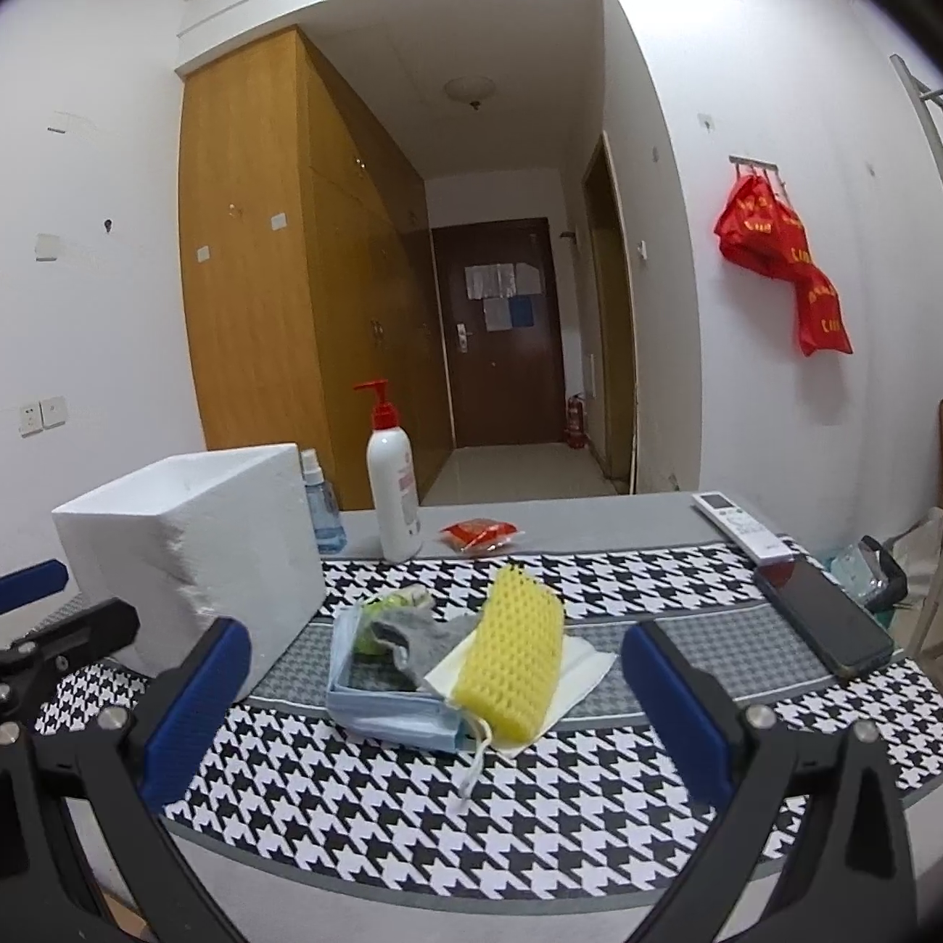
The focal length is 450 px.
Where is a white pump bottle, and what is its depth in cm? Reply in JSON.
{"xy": [393, 492], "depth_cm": 47.0}
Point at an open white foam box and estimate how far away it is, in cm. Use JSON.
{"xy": [196, 552], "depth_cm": 26.1}
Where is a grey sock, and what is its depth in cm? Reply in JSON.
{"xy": [426, 644], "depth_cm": 31.3}
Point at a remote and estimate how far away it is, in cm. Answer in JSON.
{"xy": [742, 526], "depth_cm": 41.8}
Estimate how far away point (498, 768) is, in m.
0.225
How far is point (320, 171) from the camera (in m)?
1.407
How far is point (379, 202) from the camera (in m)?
2.134
